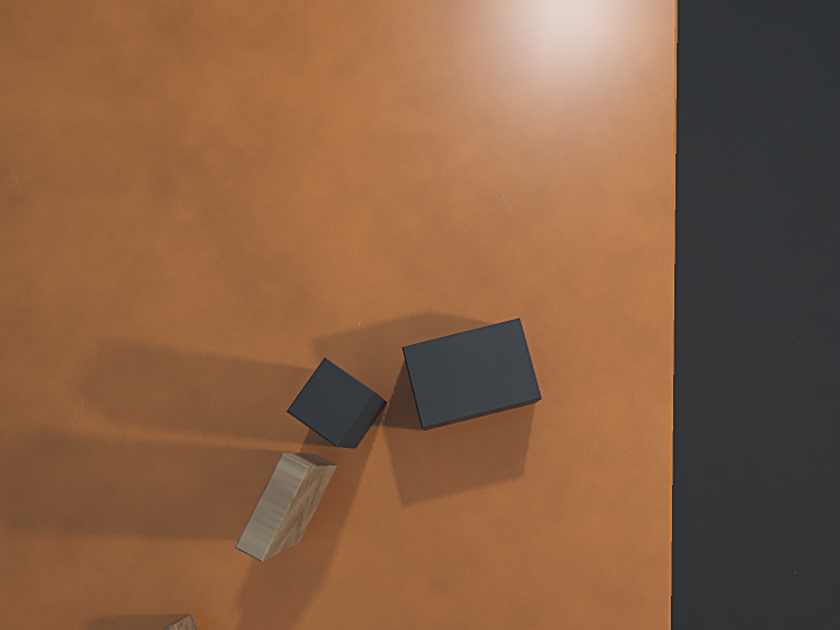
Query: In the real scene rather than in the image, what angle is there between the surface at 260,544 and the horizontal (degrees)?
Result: 1°
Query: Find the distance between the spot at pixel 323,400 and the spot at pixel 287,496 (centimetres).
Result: 5 centimeters
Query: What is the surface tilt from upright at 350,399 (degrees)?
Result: 90°
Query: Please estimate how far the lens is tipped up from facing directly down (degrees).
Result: 10°
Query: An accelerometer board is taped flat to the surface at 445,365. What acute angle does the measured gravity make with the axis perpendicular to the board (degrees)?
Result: 0°
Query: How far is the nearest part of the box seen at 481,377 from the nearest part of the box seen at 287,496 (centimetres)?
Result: 5 centimeters
